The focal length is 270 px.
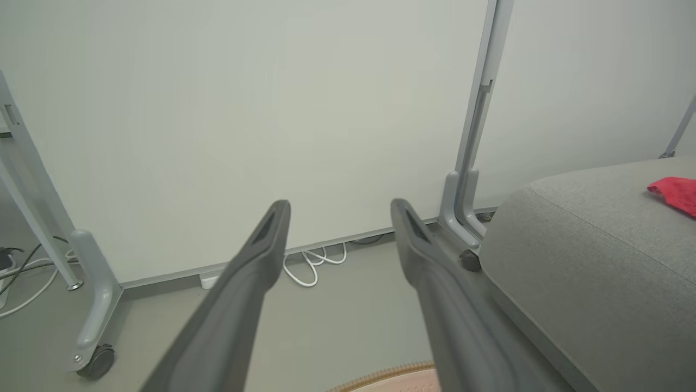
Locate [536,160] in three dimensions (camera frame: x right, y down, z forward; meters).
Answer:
(0.661, -0.096, 0.916)

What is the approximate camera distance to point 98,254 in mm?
580

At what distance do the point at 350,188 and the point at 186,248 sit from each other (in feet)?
1.44

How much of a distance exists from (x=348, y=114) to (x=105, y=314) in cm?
71.1

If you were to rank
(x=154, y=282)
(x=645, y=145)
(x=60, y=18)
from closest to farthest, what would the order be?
1. (x=60, y=18)
2. (x=154, y=282)
3. (x=645, y=145)

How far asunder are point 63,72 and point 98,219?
30.0cm

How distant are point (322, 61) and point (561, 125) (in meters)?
0.84

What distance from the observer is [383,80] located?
616 millimetres

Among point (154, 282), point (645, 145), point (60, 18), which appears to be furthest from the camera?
point (645, 145)

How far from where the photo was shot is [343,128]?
63.9cm

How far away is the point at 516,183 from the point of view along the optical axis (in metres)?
0.93

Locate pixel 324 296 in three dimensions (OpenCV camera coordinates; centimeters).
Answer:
(-6.1, 28.8, 70.0)

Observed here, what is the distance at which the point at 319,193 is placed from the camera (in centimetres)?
69.6

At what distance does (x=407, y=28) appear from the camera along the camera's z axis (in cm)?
58.1

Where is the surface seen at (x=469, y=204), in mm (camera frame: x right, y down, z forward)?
(407, 57, 888)

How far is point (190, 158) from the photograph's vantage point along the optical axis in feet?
1.83

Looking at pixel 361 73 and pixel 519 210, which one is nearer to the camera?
pixel 519 210

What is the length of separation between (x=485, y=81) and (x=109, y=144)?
88.4 cm

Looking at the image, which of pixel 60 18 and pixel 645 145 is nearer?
pixel 60 18

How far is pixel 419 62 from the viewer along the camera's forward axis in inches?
24.57

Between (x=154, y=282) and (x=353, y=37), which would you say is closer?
(x=353, y=37)

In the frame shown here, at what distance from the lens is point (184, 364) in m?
0.05

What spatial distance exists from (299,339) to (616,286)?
584mm
